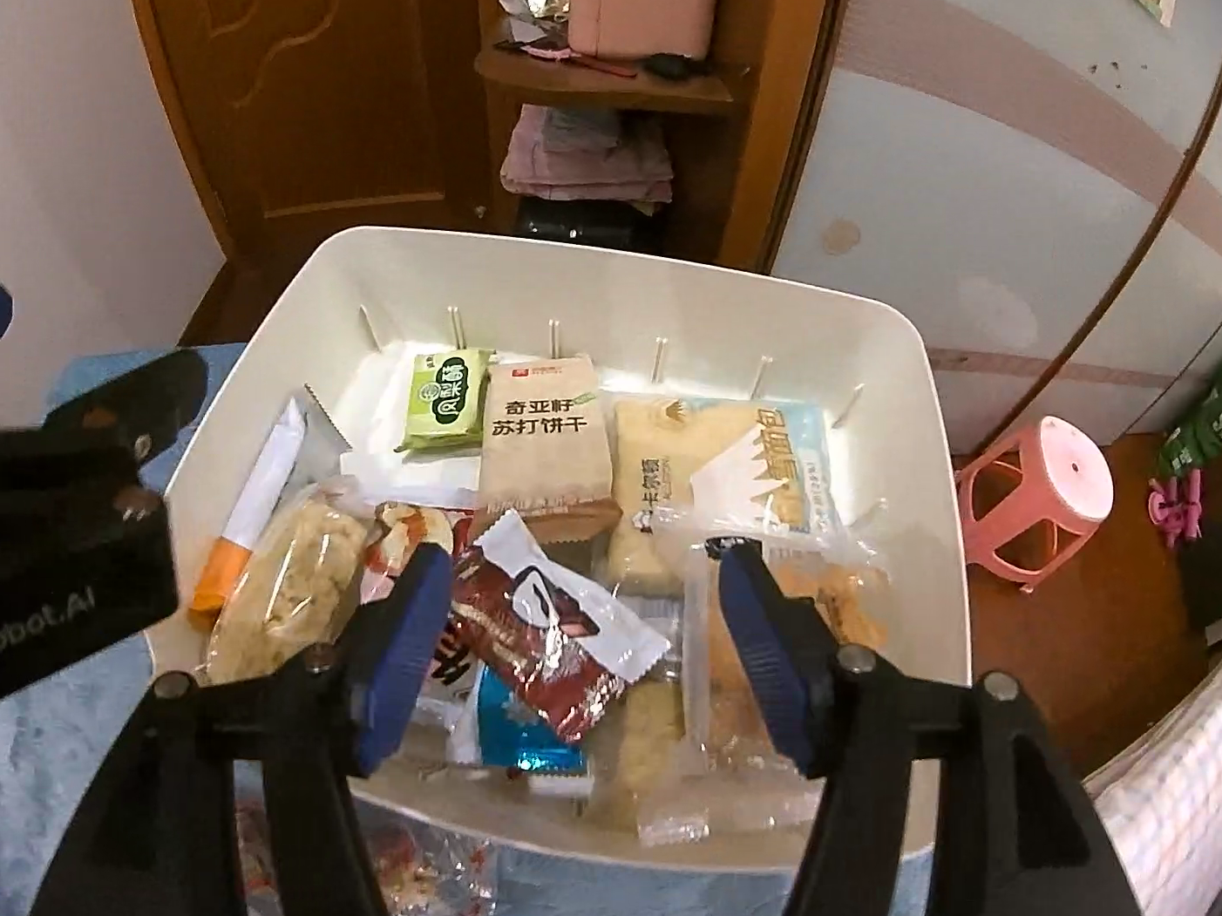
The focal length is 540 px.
Query: how wide would u say the tan cracker pack is
(in cm) A rough figure will do.
Result: 6 centimetres
Query: How far off is the tan cracker pack at [546, 441] from the white bin at [924, 441] in cm? A rough figure will do.
Result: 17 centimetres
